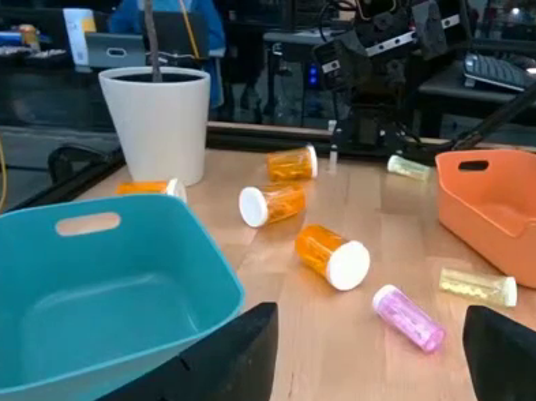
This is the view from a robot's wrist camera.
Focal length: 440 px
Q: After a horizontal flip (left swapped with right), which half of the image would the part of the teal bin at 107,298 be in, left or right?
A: right
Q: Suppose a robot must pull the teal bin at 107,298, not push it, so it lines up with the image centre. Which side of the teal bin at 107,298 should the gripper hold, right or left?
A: right
